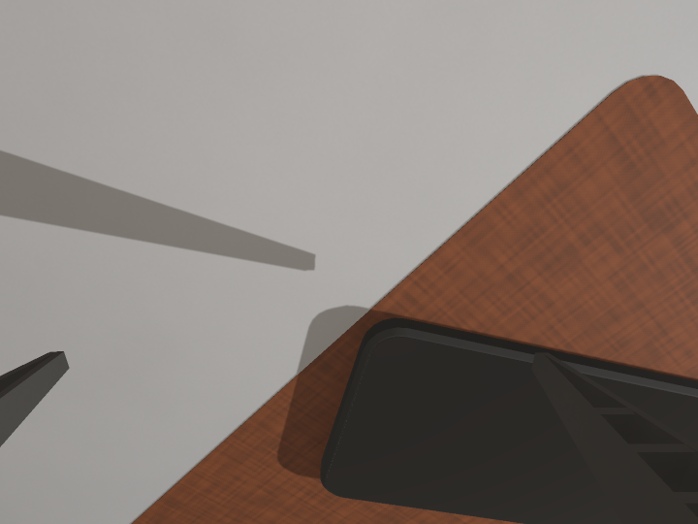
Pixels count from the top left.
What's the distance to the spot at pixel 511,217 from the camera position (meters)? 0.104 m
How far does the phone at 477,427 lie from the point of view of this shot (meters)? 0.125 m
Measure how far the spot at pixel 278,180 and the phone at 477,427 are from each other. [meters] 0.098 m
